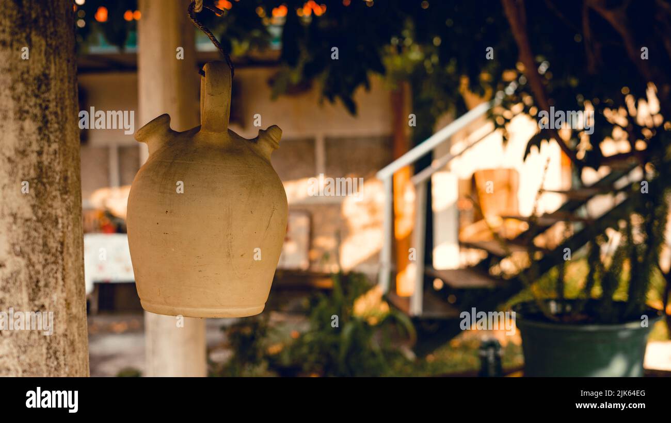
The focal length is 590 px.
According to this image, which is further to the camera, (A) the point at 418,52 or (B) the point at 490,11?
(A) the point at 418,52

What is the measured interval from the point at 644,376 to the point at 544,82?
67.9 inches

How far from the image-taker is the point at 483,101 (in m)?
6.53

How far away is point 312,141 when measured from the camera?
7.50 m

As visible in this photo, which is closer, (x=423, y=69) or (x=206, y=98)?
(x=206, y=98)

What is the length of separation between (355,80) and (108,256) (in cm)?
405

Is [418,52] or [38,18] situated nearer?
[38,18]

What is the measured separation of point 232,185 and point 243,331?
3695mm

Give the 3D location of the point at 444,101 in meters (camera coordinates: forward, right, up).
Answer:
(4.84, 0.89, 0.90)

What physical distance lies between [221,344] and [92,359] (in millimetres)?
1121

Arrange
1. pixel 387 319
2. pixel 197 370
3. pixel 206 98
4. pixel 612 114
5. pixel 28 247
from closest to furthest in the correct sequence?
pixel 206 98 → pixel 28 247 → pixel 197 370 → pixel 612 114 → pixel 387 319

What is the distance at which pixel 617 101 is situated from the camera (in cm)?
305

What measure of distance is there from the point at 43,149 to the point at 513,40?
111 inches

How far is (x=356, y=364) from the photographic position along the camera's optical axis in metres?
4.33

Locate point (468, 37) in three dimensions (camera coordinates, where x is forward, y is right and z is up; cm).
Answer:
(302, 68, 89)

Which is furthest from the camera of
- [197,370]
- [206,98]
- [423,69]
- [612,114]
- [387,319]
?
[423,69]

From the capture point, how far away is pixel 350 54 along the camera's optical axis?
2840 millimetres

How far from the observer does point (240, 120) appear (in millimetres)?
7344

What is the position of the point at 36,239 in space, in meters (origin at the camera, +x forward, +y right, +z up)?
(1.24, -0.63, -0.06)

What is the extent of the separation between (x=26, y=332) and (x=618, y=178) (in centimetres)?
434

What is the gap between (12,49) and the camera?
122 cm

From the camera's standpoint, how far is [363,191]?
296 inches

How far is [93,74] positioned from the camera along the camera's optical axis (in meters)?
7.60
